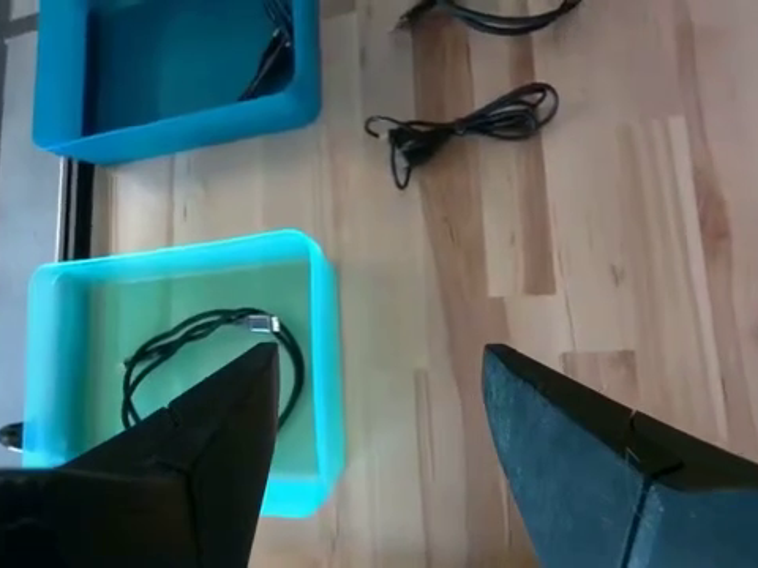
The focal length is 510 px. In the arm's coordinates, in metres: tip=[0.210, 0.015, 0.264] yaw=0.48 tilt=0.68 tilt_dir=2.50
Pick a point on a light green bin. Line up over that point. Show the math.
Light green bin: at (183, 363)
Where the gripper would land: (480, 406)
Offset right in the picture: about -0.239 m
Offset up in the picture: about 0.037 m
Picture right, in the arm's axes = (cos(yaw), sin(yaw)) = (cos(0.48), sin(0.48)) = (0.887, 0.462)
Picture up, in the arm's axes = (-sin(yaw), cos(yaw)) = (-0.462, 0.887)
Move = offset right * picture right + offset up * picture up = -0.239 * (0.887, 0.462) + 0.037 * (-0.462, 0.887) = (-0.229, -0.078) m
Target = tip + move = (0.210, 0.015) + (-0.229, -0.078) = (-0.019, -0.063) m
Length of the move = sqrt((-0.229)^2 + (-0.078)^2) = 0.242 m
Lined up already (within 0.02 m)? 0.242 >= 0.02, so no
